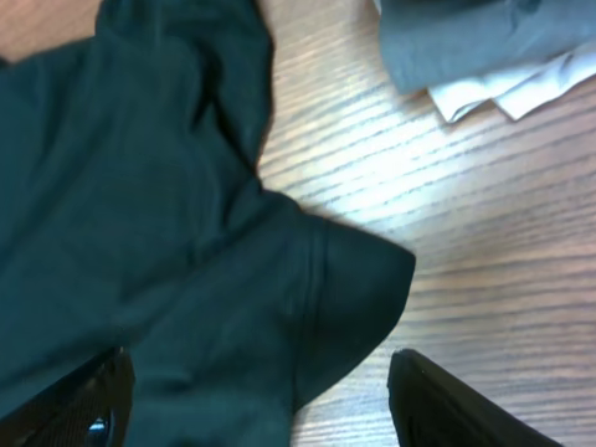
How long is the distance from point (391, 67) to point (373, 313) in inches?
5.67

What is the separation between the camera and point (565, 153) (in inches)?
8.88

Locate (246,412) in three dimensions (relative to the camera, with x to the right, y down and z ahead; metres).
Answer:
(-0.037, 0.134, 0.282)

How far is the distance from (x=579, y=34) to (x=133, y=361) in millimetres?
327

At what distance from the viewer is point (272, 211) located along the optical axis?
272mm

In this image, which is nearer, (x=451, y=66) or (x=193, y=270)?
(x=451, y=66)

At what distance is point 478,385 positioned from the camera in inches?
9.67

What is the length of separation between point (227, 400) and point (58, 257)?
18.5 cm

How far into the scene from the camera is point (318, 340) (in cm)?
26.6

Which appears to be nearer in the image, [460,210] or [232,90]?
[460,210]

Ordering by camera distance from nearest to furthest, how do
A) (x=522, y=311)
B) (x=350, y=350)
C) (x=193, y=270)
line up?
(x=522, y=311)
(x=350, y=350)
(x=193, y=270)

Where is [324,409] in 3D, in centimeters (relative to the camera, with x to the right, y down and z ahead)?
(1.7, 12.6, 27.5)

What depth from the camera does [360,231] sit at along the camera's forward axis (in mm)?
260

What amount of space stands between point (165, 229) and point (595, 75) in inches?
10.74

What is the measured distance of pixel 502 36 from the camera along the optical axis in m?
0.173

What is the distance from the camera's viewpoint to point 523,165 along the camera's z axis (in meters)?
0.232

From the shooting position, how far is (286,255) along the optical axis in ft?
0.873
